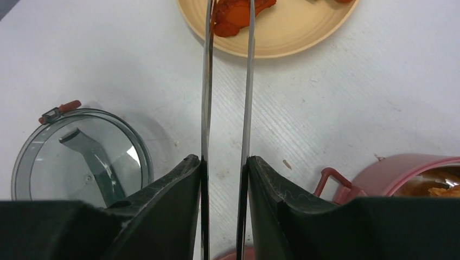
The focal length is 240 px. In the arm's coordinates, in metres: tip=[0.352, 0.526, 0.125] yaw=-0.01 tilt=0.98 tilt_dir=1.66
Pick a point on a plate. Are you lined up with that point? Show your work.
Plate: at (298, 23)
Going straight down, the gripper lands at: (240, 156)
Gap right in the image ≈ 0.064 m
Gap up in the image ≈ 0.143 m
Image right, in the arm's axes = (cos(yaw), sin(yaw)) = (cos(-0.01), sin(-0.01)) = (1.000, -0.010)
Image up, in the arm's axes = (-sin(yaw), cos(yaw)) = (0.010, 1.000)
Move = gap right × image right + gap up × image up = 0.064 × (1.000, -0.010) + 0.143 × (0.010, 1.000) = (0.065, 0.142) m
Target = tip + move = (0.352, 0.526) + (0.065, 0.142) = (0.417, 0.668) m
Distance to move = √(0.065² + 0.142²) = 0.156 m
Lined up (within 0.02 m)? 0.156 ≥ 0.02, so no
